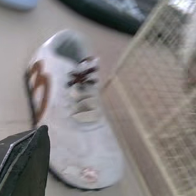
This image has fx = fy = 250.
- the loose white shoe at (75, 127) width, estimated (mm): 74
